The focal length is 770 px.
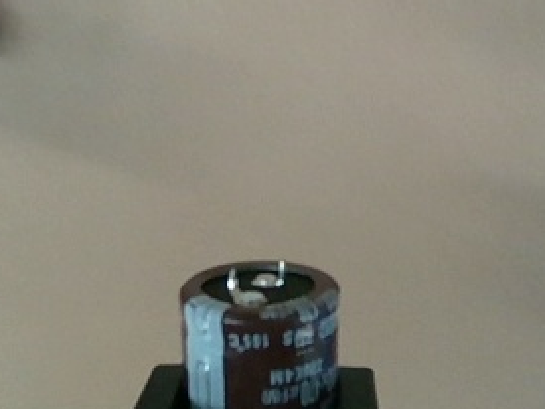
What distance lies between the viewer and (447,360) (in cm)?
32.6

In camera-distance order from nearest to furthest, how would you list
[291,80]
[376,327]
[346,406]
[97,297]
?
[346,406] < [291,80] < [376,327] < [97,297]

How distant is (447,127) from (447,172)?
0.018m

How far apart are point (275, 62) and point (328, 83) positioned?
0.071 feet

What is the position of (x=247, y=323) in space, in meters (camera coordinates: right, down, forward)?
(-0.004, 0.020, 0.133)

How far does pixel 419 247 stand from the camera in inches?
12.09

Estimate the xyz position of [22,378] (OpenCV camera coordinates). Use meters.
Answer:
(-0.119, 0.082, 0.376)

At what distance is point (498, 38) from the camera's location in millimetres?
267

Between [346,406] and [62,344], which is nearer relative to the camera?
[346,406]

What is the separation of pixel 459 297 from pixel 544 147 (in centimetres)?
7.2

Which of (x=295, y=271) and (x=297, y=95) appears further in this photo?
(x=297, y=95)

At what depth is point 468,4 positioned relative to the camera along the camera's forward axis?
0.265 m

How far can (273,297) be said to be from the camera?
14.0 cm

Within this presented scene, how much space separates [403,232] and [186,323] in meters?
0.177

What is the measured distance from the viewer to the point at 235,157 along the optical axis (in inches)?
12.07

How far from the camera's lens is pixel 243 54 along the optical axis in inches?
11.35

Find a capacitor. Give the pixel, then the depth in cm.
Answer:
[259, 406], 13.7 cm

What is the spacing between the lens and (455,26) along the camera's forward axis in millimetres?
268
